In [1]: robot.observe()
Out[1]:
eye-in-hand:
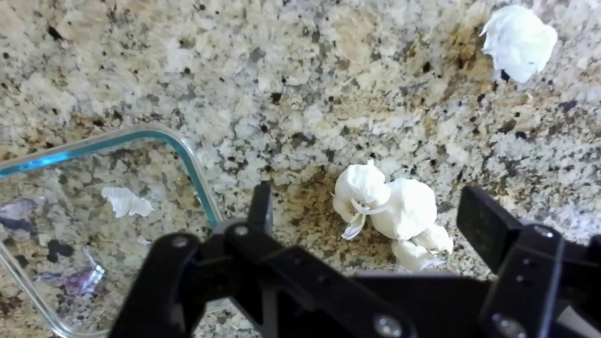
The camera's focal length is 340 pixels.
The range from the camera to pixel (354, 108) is 0.295 metres.
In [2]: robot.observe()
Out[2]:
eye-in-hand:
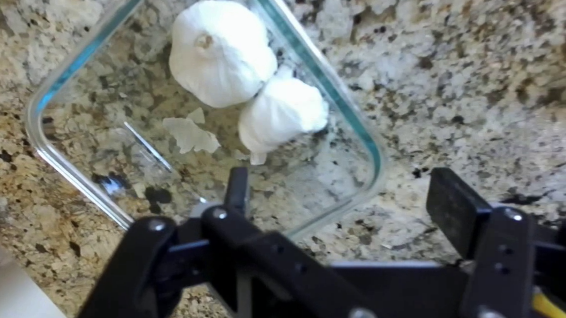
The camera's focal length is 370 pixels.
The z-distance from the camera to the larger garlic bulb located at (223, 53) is 0.193 metres.
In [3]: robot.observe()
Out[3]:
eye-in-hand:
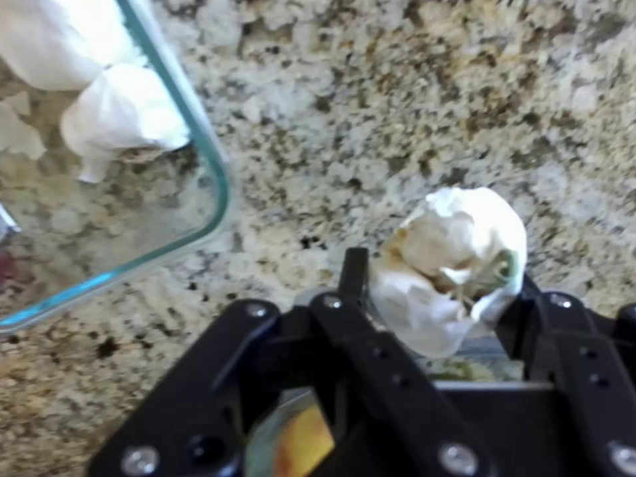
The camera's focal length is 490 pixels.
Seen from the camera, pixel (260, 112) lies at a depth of 0.261 metres.
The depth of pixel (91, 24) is 0.212 metres.
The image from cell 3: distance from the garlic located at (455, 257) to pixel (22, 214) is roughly 0.255 metres
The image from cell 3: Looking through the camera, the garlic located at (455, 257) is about 0.140 metres away.
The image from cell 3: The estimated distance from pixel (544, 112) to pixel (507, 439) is 0.219 metres.
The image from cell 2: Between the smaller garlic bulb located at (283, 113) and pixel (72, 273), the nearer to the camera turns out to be the smaller garlic bulb located at (283, 113).
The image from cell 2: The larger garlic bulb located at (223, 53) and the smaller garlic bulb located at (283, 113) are 0.047 metres apart.
